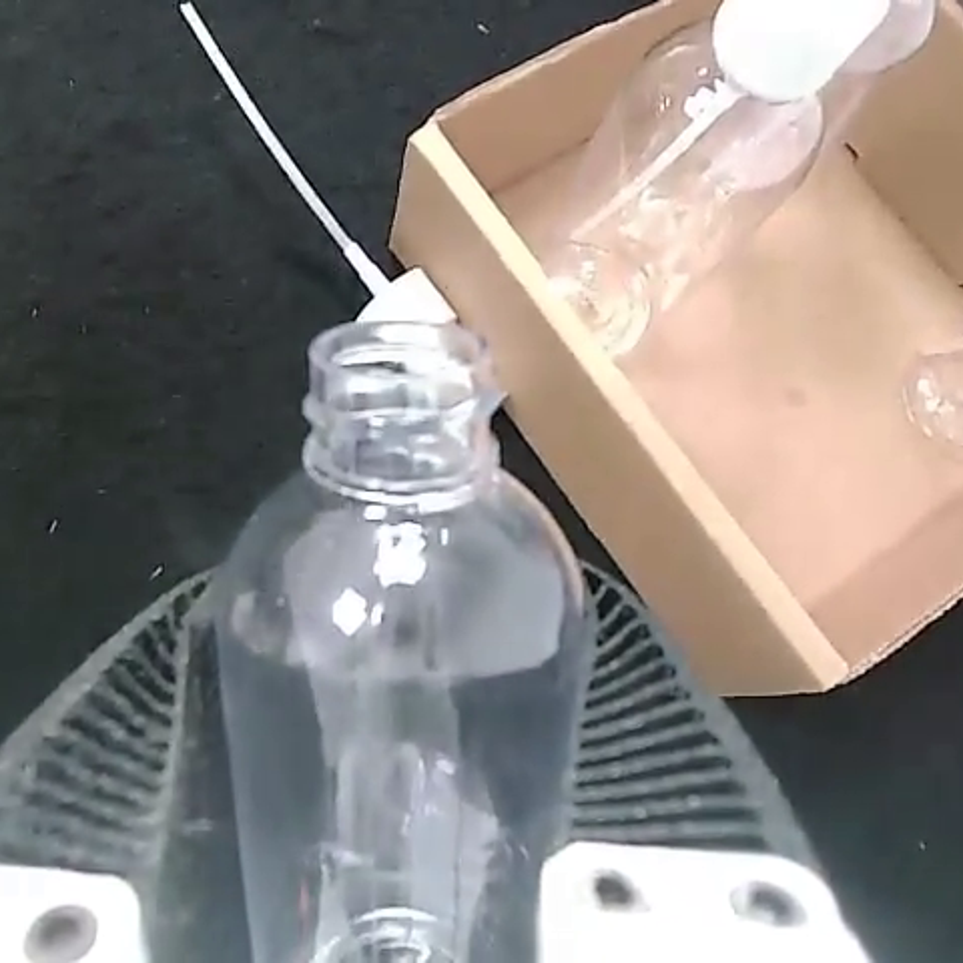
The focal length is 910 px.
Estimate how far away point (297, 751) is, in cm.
12.5
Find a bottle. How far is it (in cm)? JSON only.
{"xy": [709, 139], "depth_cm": 17.6}
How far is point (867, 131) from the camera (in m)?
0.265
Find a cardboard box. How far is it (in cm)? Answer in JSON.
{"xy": [745, 460], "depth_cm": 24.7}
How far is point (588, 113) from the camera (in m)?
0.262
